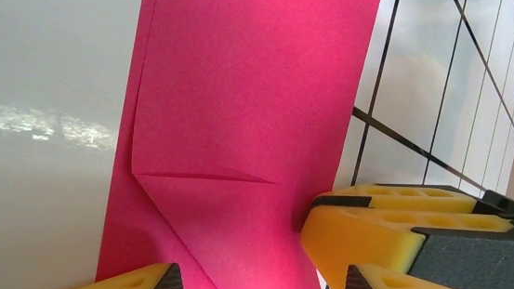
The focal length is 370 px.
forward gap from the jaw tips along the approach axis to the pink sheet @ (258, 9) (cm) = 4
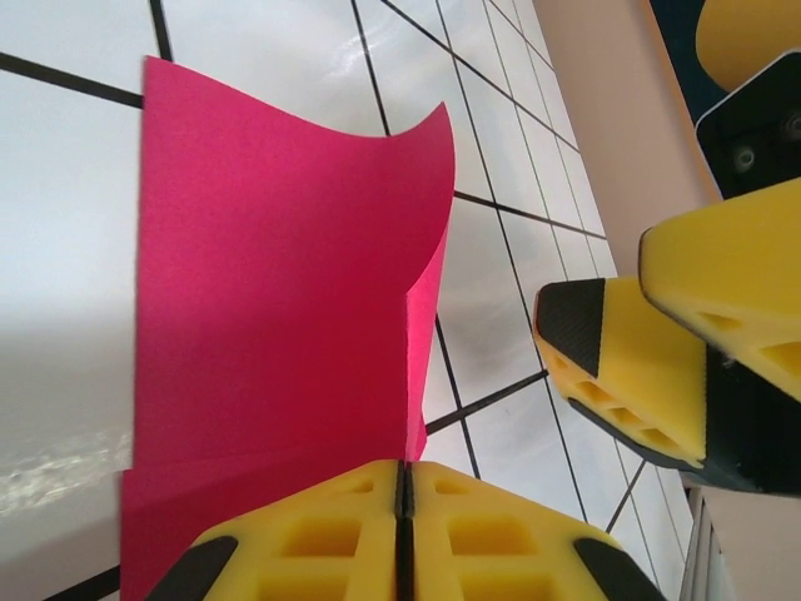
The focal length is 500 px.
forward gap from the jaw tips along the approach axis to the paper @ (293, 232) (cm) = 7
